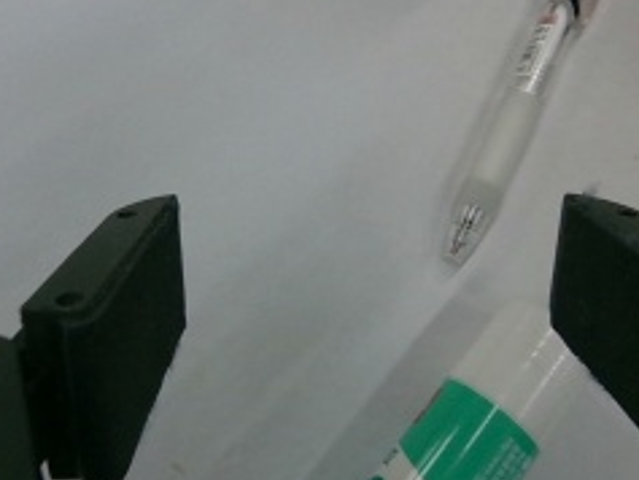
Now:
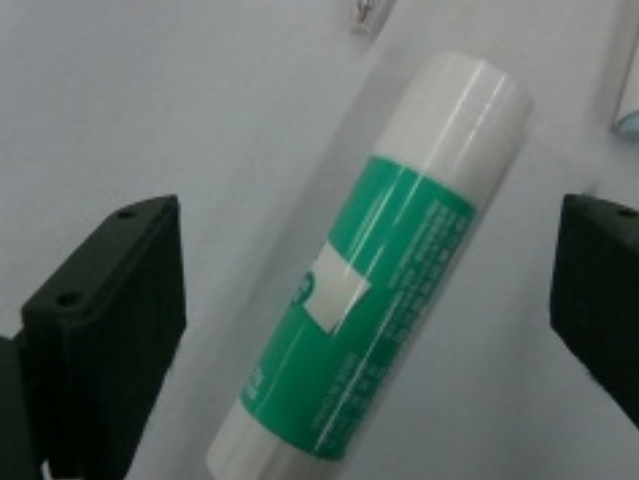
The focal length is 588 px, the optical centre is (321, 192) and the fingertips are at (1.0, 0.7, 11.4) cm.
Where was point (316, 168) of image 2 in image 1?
[390, 373]
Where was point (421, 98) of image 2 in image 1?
[504, 338]
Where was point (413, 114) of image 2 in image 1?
[493, 349]
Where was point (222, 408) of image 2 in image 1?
out of view
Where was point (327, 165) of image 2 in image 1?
[400, 372]
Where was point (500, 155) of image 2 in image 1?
[566, 401]
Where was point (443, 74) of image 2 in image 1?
[523, 320]
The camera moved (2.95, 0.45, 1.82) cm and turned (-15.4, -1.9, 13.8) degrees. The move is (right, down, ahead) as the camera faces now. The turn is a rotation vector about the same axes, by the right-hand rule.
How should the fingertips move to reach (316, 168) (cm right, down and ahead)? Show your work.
Same point in image 1: (390, 373)
Lens distortion: small
Without the rotation = (390, 373) rotated by (15.4, 1.9, -13.8) degrees = (428, 189)
Shift in x = 428 - 316 = 112 px
Pixels from centre = 428 - 321 = 107 px
Depth = (focal length · move right - pixels from centre · move ahead) / shift = (588 · 2.95 - 107 · 1.82) / 112 = (1734.6 - 194.74) / 112 = 1539.86 / 112 = 13.7 cm
Right of the camera = (x - centre x) · depth / focal length = (316 - 321) · 13.7 / 588 = -0.1 cm
Down from the camera = (y - centre y) · depth / focal length = (168 - 192) · 13.7 / 588 = -0.6 cm
Offset = (right, down, depth) - fingertips = (-0.1, -0.6, 13.7) - (1.0, 0.7, 11.4) = (-1.1, -1.3, 2.3) cm
Would the fingertips close on that exact spot? no
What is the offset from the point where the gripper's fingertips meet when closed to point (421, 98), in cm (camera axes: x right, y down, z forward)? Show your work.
Same point in image 1: (504, 338)
Lens distortion: small
Without the rotation = (504, 338) rotated by (15.4, 1.9, -13.8) degrees = (532, 130)
Shift in x = 532 - 421 = 111 px
Pixels from centre = 532 - 321 = 211 px
Depth = (focal length · move right - pixels from centre · move ahead) / shift = (588 · 2.95 - 211 · 1.82) / 111 = (1734.6 - 384.02) / 111 = 1350.58 / 111 = 12.2 cm
Right of the camera = (x - centre x) · depth / focal length = (421 - 321) · 12.2 / 588 = 2.1 cm
Down from the camera = (y - centre y) · depth / focal length = (98 - 192) · 12.2 / 588 = -2.0 cm
Offset = (right, down, depth) - fingertips = (2.1, -2.0, 12.2) - (1.0, 0.7, 11.4) = (1.1, -2.7, 0.8) cm
Would the fingertips close on that exact spot? no
